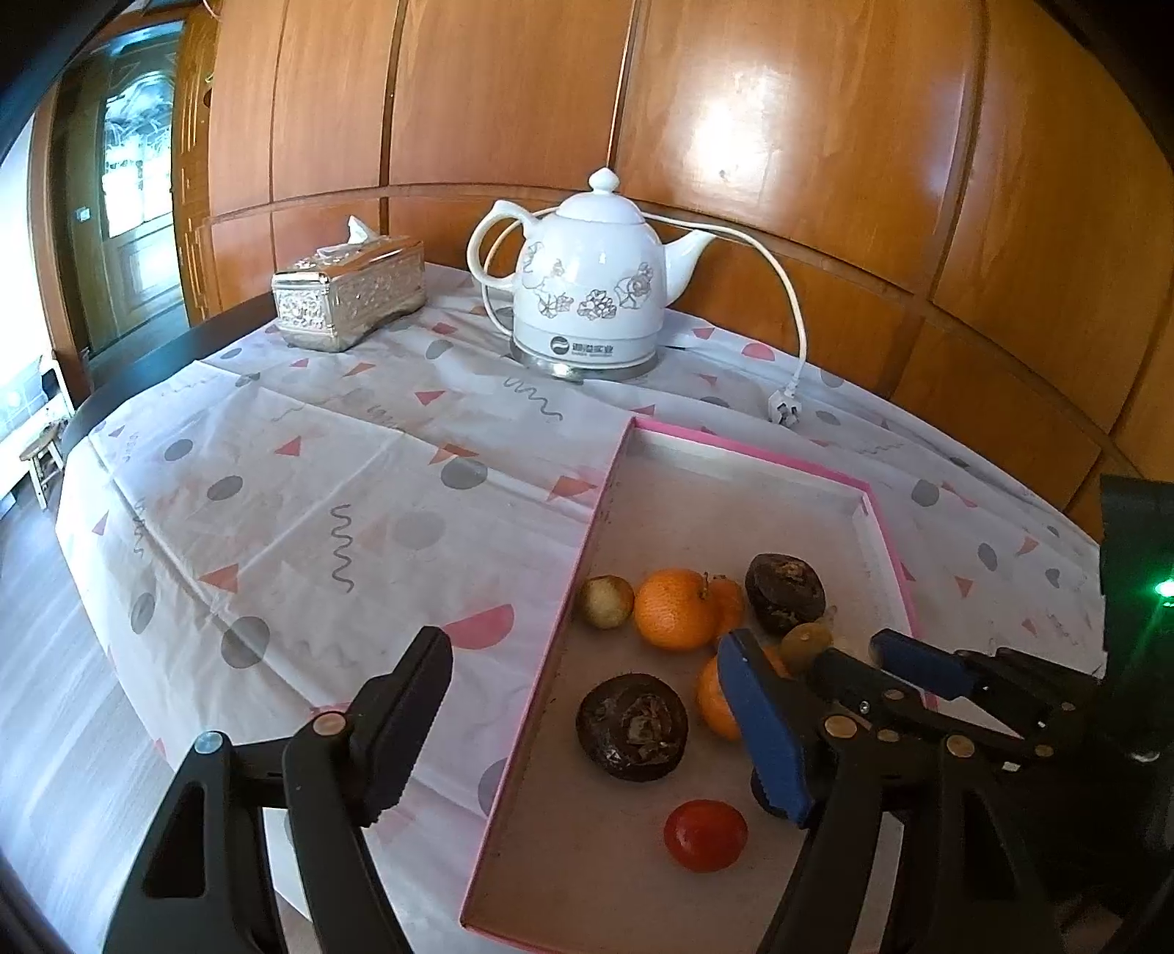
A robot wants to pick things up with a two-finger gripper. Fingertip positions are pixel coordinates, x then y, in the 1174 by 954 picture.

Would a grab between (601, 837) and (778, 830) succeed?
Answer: Yes

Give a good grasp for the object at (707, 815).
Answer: [[609, 828], [773, 840]]

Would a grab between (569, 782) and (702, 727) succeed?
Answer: Yes

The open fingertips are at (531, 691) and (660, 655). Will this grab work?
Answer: No

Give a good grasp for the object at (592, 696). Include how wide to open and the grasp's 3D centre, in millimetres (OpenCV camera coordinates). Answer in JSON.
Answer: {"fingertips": [[623, 671], [632, 807]], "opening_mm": 62, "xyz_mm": [18, 90, 166]}

